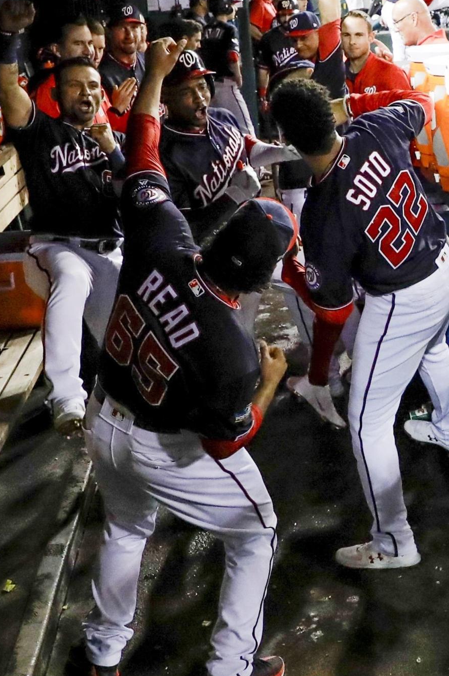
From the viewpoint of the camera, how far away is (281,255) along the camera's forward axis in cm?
262

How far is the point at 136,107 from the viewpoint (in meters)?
3.48

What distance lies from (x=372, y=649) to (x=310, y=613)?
13.7 inches

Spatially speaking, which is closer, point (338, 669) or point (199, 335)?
point (199, 335)

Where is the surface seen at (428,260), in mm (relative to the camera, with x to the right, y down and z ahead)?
(870, -329, 3598)

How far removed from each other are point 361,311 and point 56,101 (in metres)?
2.32

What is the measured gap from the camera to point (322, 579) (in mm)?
3888

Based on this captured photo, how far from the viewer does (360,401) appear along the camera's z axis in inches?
146

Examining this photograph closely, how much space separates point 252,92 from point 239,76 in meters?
1.91

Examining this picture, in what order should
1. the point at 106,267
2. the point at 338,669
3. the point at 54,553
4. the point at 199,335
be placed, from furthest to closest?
the point at 106,267, the point at 54,553, the point at 338,669, the point at 199,335

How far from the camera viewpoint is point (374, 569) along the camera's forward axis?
3893 mm

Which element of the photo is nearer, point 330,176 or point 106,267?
point 330,176

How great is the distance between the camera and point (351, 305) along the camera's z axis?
3508 millimetres

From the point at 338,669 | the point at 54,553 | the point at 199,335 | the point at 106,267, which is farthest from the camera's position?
the point at 106,267

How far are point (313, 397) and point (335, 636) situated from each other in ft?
6.46

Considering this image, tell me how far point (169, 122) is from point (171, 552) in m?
2.34

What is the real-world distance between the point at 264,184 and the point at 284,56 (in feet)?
4.85

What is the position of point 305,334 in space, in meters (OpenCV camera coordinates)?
(0.54, -0.03, 5.60)

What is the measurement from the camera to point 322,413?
5.19 m

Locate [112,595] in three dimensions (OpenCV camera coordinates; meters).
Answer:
(-0.43, 1.00, 3.27)

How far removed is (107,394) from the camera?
3.07m

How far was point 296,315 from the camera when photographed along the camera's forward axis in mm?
5584
